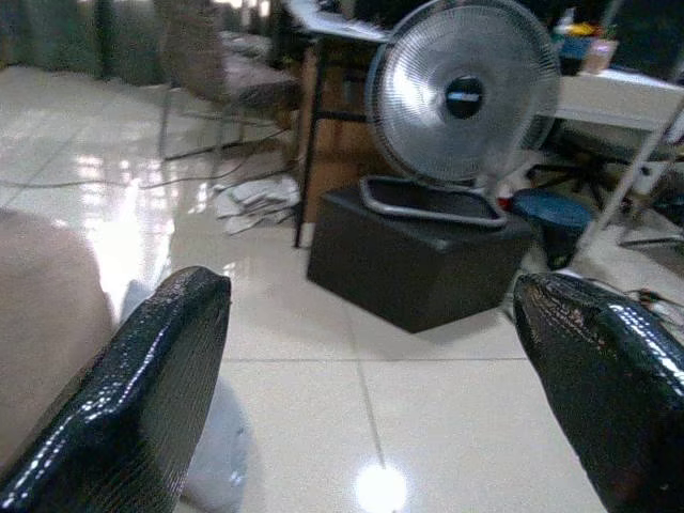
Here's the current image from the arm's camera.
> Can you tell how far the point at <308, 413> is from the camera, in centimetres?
That's 82.5 centimetres.
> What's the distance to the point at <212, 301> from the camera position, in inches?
Somewhere near 3.4 inches.
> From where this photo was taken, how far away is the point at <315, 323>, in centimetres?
The camera is 98.9 centimetres from the point at <315, 323>.
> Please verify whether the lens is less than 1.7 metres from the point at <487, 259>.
Yes.
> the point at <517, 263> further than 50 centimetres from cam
Yes.
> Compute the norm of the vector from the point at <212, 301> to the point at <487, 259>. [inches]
37.6 inches or so.
